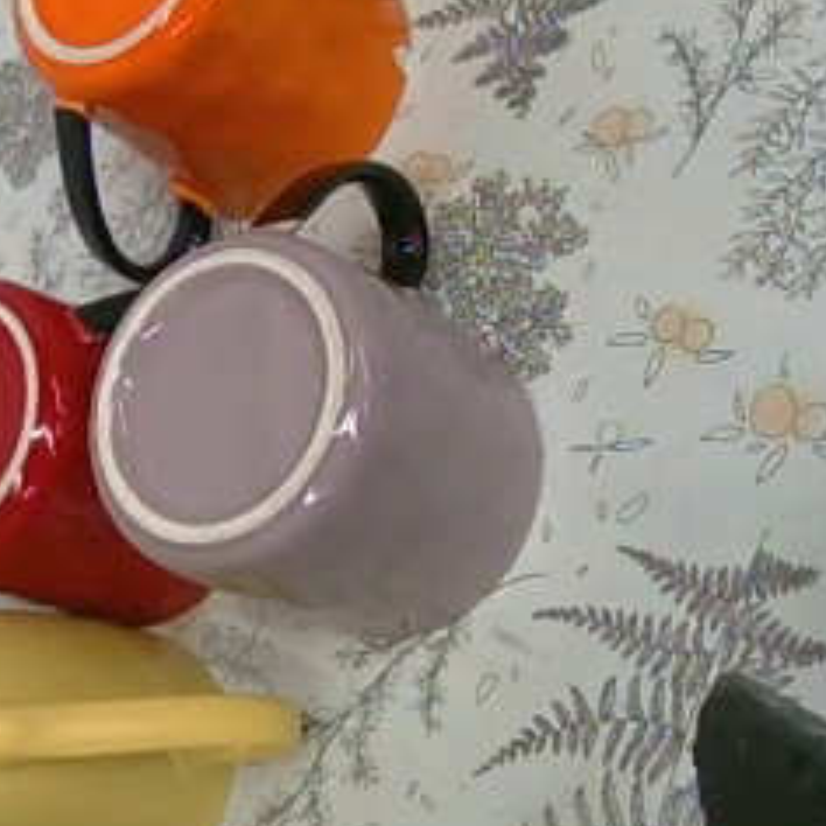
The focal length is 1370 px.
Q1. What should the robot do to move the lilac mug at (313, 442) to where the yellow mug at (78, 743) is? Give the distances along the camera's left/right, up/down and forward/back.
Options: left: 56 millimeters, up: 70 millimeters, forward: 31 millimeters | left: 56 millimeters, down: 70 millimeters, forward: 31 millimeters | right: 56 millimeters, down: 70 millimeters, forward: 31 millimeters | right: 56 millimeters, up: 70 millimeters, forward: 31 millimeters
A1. left: 56 millimeters, down: 70 millimeters, forward: 31 millimeters

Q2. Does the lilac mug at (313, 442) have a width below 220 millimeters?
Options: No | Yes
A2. Yes

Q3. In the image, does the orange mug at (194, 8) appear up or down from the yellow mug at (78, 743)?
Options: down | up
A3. up

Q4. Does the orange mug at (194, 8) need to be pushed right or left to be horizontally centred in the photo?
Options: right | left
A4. right

